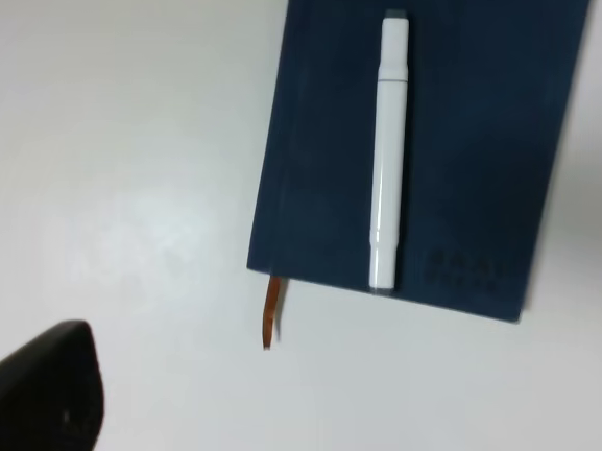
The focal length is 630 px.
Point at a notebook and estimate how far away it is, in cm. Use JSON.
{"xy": [497, 15], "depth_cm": 33.6}
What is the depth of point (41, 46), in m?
0.38
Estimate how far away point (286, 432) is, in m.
0.39
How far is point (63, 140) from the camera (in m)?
0.38
